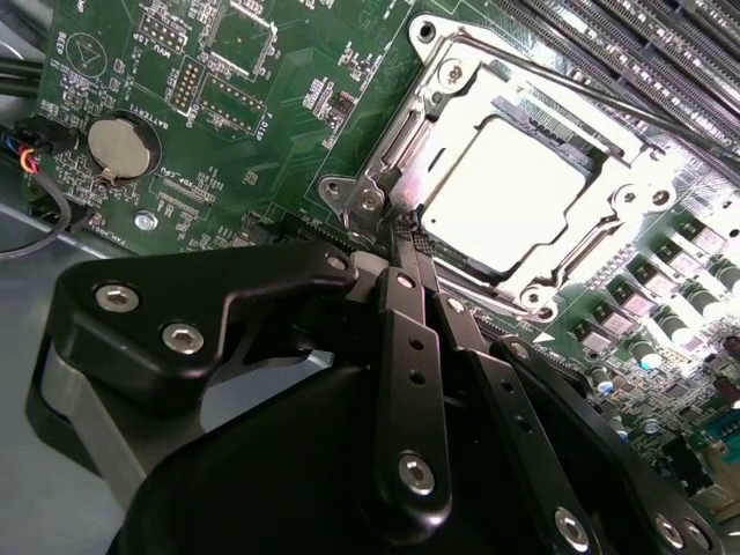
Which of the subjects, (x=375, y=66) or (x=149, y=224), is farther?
(x=149, y=224)

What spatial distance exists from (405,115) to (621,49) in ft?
0.206

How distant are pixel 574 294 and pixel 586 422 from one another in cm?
8.6

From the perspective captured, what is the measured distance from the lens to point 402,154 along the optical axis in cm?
14.2

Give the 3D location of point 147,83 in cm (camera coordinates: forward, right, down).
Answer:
(14.1, -6.9, -6.0)

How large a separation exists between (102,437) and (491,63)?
12.9 centimetres

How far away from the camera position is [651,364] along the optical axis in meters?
0.177

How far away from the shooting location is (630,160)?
144 millimetres

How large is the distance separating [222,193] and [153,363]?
105 millimetres

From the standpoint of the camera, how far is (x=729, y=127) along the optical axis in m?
0.137

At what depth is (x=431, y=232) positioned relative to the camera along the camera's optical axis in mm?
154

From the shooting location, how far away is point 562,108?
13.8 cm

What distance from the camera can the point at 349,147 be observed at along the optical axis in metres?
0.148

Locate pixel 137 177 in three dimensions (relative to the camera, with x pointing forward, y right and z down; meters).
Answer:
(0.151, -0.077, -0.032)

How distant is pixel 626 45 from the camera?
12.7cm

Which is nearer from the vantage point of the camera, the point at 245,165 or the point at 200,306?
the point at 200,306

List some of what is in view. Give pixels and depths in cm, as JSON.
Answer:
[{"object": "cpu cover", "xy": [457, 87], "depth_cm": 13.1}, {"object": "thin metal lever", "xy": [622, 106], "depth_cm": 13.6}]

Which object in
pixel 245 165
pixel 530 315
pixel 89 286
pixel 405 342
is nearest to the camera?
pixel 89 286
